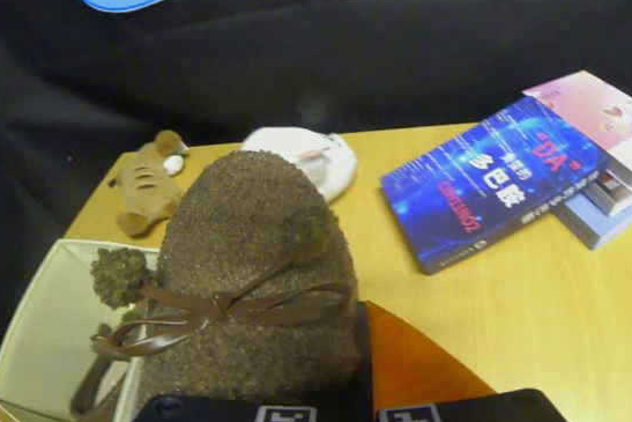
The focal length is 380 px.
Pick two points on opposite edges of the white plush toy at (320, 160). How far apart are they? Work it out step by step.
Real size: about 14.7 cm
Opposite edges: (264, 127), (351, 179)
Size in pixels = sqrt((351 - 264)^2 + (179 - 127)^2) = 101 px
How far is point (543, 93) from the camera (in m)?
0.543
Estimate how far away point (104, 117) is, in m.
0.786
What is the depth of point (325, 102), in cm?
74.3
